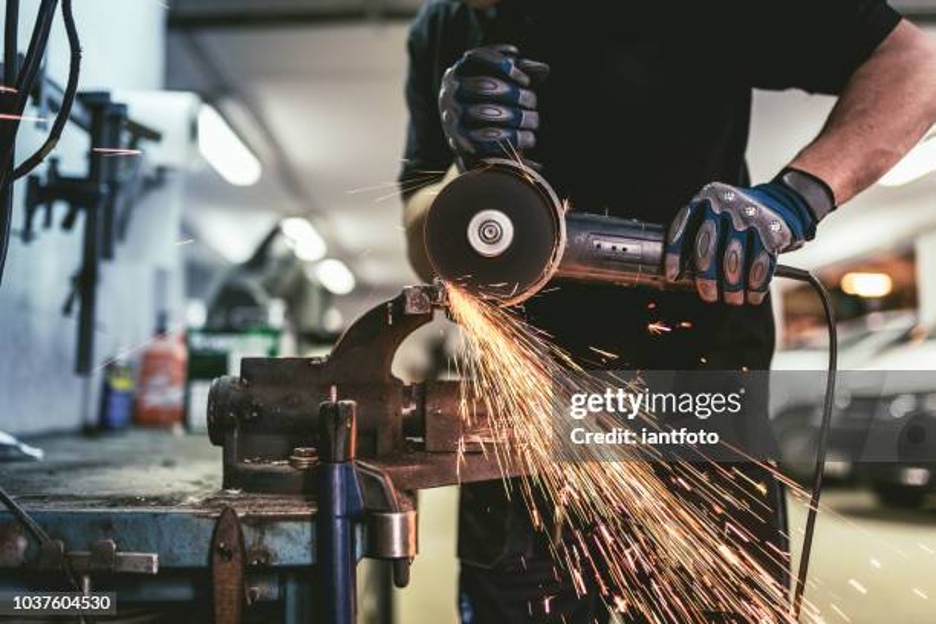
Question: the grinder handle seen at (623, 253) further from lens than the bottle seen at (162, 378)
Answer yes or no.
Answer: No

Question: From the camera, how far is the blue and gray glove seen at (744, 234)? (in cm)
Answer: 97.5 cm

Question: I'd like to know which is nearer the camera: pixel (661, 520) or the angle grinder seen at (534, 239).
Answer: The angle grinder seen at (534, 239)

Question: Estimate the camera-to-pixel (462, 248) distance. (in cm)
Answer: 95.7 cm

